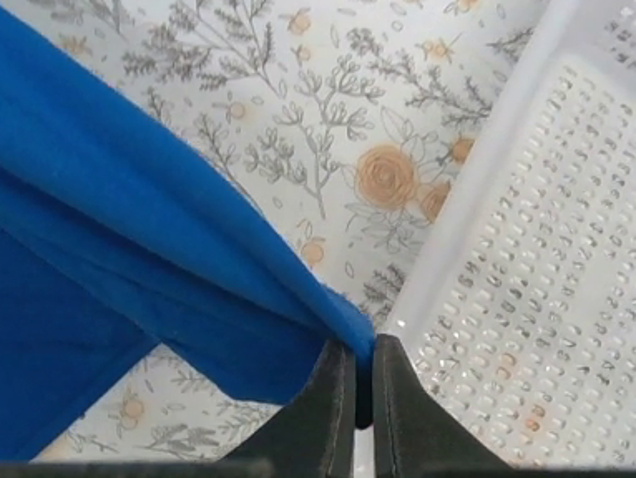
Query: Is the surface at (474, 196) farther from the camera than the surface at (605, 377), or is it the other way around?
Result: The surface at (605, 377).
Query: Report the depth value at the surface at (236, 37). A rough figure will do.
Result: Approx. 40 centimetres.
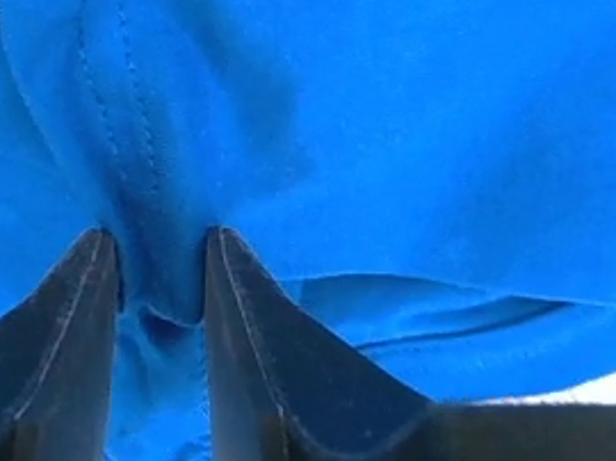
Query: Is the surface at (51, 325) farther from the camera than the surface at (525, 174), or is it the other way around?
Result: The surface at (525, 174).
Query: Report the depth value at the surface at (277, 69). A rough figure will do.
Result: Approx. 14 centimetres.
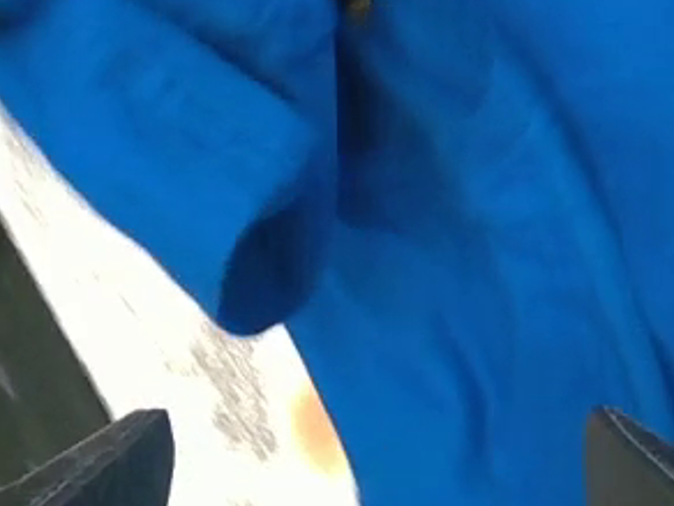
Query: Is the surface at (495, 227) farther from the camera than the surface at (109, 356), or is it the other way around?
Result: The surface at (109, 356).
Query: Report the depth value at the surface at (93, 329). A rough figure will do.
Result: Approx. 47 centimetres.
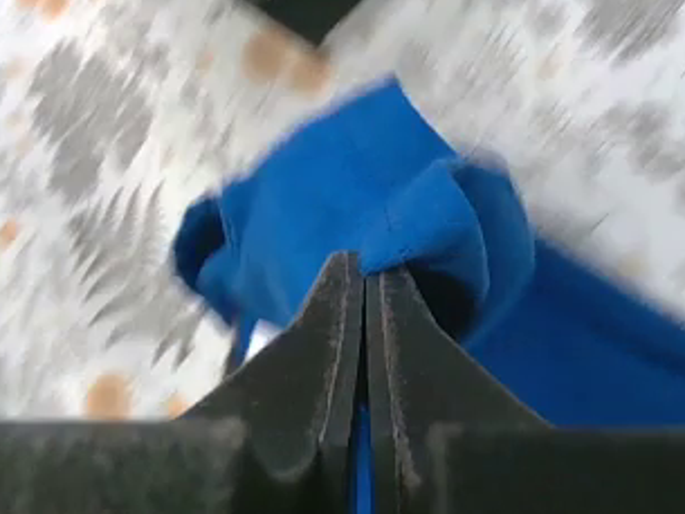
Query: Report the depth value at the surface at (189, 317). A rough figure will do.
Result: Approx. 53 centimetres.
